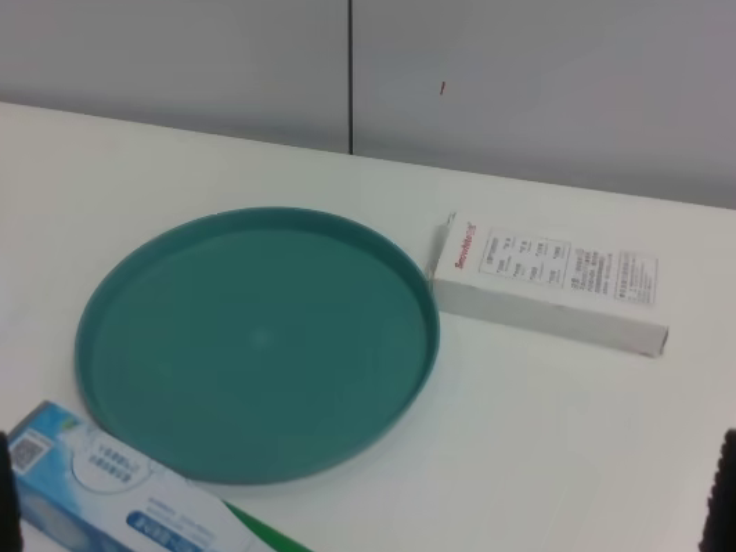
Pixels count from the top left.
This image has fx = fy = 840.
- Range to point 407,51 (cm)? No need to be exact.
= 64
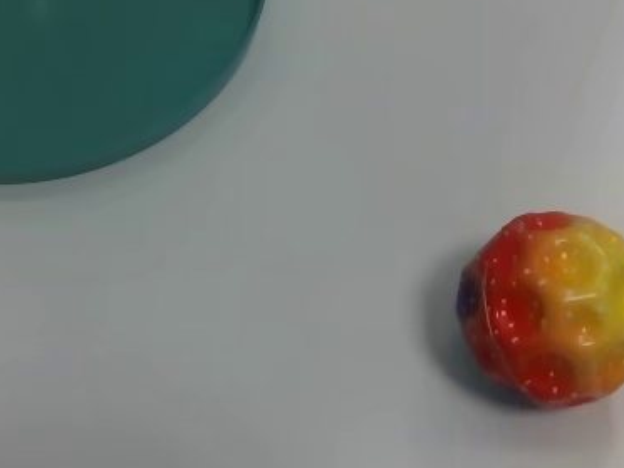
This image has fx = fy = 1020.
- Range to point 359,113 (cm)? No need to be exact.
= 47
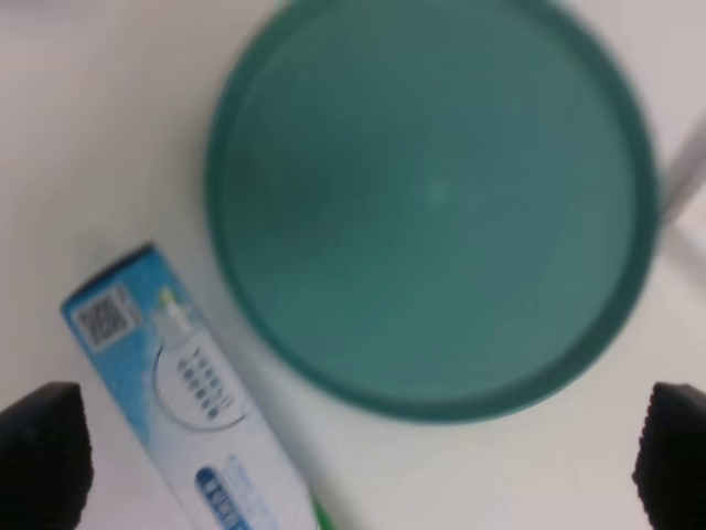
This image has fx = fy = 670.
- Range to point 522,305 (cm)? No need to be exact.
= 34
